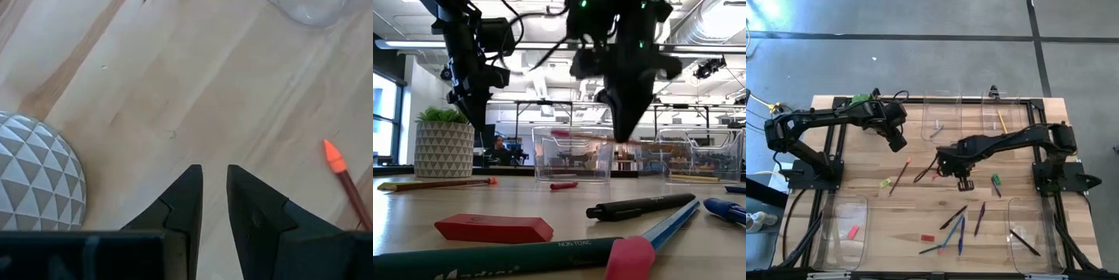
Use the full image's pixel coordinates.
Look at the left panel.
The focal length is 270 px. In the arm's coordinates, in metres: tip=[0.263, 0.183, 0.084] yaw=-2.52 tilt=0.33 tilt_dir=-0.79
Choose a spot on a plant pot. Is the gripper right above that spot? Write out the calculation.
Plant pot: at (0, 171)
Spot straight below the gripper: (215, 154)
Gap right in the image ≈ -0.100 m
Gap up in the image ≈ 0.001 m
Image right, in the arm's axes = (cos(yaw), sin(yaw)) = (cos(-2.52), sin(-2.52)) = (-0.813, -0.582)
Image up, in the arm's axes = (-sin(yaw), cos(yaw)) = (0.582, -0.813)
Move = gap right × image right + gap up × image up = -0.100 × (-0.813, -0.582) + 0.001 × (0.582, -0.813) = (0.082, 0.057) m
Target = tip + move = (0.263, 0.183) + (0.082, 0.057) = (0.345, 0.240) m
Distance to move = √(0.082² + 0.057²) = 0.100 m
Lined up (within 0.02 m)? 0.100 ≥ 0.02, so no
